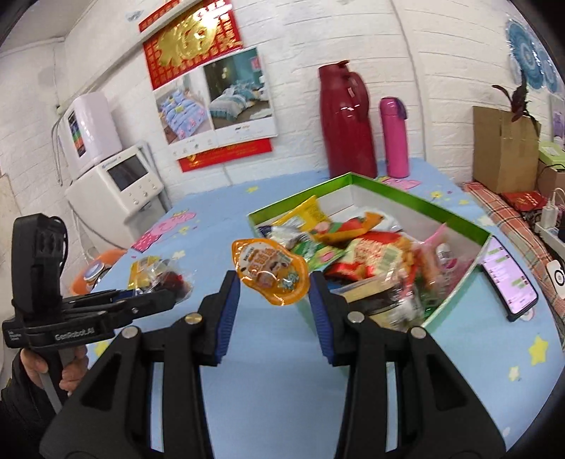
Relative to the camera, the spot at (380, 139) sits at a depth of 550 millimeters.
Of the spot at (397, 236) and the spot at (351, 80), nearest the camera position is the spot at (397, 236).
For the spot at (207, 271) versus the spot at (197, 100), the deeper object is the spot at (197, 100).
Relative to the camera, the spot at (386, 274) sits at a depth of 174 millimeters.
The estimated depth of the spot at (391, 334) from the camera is 68 millimeters.
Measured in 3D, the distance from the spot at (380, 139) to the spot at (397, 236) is 473 millimeters.
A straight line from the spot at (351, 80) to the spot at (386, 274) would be 436 millimeters long.
